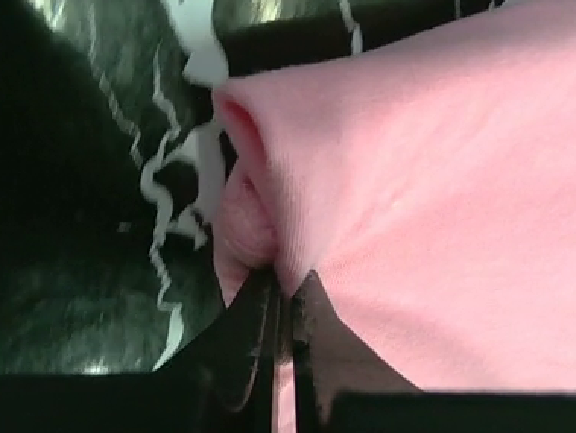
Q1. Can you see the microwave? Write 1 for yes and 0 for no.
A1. 0

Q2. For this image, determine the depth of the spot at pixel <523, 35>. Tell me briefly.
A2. 14.2 cm.

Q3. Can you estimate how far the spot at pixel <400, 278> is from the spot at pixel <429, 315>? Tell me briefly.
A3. roughly 2.3 cm

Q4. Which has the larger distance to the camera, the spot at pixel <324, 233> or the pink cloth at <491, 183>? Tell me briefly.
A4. The pink cloth at <491, 183> lies farther out.

